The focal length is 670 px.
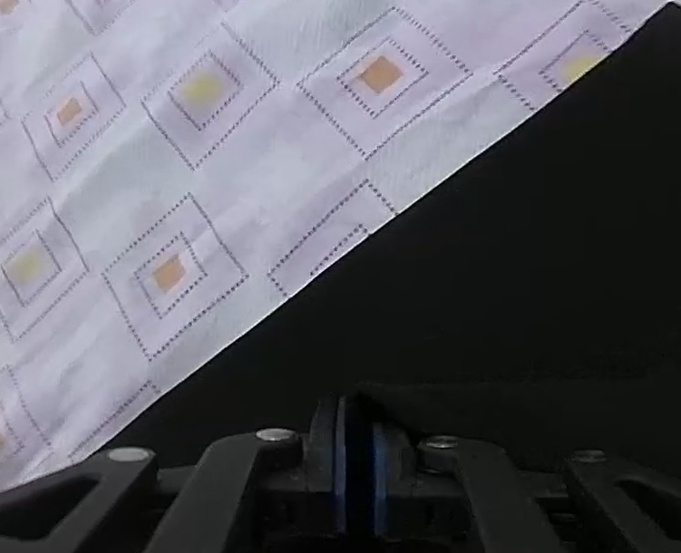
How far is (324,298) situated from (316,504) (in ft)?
0.31

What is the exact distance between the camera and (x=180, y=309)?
7.75 inches

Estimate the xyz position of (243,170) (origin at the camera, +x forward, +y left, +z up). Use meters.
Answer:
(0.201, 0.030, 0.032)

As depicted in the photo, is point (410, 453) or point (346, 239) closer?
point (410, 453)

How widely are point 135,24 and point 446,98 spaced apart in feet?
0.40

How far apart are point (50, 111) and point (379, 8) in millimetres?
128

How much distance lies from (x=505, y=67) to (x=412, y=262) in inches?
2.51

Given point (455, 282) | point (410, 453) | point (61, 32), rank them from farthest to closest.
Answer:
point (61, 32) → point (455, 282) → point (410, 453)

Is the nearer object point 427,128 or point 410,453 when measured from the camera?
point 410,453

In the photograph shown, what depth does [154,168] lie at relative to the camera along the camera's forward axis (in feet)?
0.69

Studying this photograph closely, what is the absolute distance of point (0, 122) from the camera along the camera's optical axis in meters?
0.24

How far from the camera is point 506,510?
2.98 inches

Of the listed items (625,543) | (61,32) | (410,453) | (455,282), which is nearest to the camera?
(625,543)

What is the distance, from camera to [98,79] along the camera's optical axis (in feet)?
0.75

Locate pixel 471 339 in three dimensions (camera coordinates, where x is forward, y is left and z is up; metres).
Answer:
(0.170, -0.034, -0.016)

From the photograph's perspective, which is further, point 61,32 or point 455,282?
point 61,32

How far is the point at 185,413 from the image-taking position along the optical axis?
18.6cm

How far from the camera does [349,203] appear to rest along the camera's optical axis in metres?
0.19

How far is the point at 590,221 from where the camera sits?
16.7cm

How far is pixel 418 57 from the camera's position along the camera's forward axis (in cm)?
19.3

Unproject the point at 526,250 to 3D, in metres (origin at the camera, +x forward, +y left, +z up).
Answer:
(0.171, -0.048, 0.007)

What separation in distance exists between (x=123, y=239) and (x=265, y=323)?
2.32 inches

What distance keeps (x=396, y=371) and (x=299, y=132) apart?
77 mm
